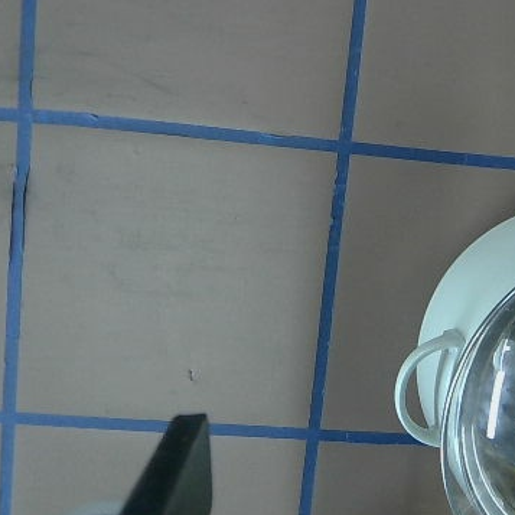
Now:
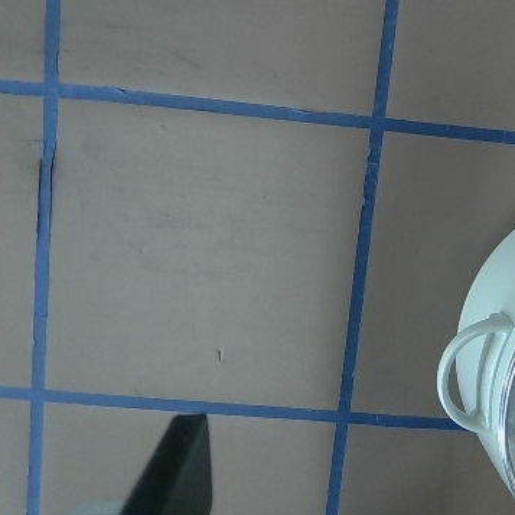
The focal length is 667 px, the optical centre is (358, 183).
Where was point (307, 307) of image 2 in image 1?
[277, 326]
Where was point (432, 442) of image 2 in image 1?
[400, 457]
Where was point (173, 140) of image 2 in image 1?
[146, 164]
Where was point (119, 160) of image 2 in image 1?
[91, 184]
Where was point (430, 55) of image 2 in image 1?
[394, 81]
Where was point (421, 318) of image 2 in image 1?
[389, 335]
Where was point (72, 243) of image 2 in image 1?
[45, 265]
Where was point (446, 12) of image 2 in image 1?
[408, 40]
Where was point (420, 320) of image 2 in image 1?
[387, 337]
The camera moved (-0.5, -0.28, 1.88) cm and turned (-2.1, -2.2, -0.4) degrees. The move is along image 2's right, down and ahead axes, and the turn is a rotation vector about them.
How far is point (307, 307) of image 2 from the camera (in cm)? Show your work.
Same point in image 1: (277, 326)
Lens distortion: small
Without the rotation = (277, 326) rotated by (2.1, 2.2, 0.4) degrees = (302, 300)
Shift in y = 300 - 307 = -7 px, too small to triangulate
Depth ≈ 52.4 cm
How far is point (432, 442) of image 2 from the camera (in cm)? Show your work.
Same point in image 1: (400, 457)
Lens distortion: small
Without the rotation = (400, 457) rotated by (2.1, 2.2, 0.4) degrees = (423, 430)
Shift in y = 430 - 442 = -12 px
Pixels from centre = 430 - 183 = 247 px
Depth = (focal length × move down - pixels from centre × move ahead) / shift = (667 × (-0.28) - 247 × 1.88) / (-12) = (-186.76 - 464.36) / (-12) = -651.12 / (-12) = 54.3 cm
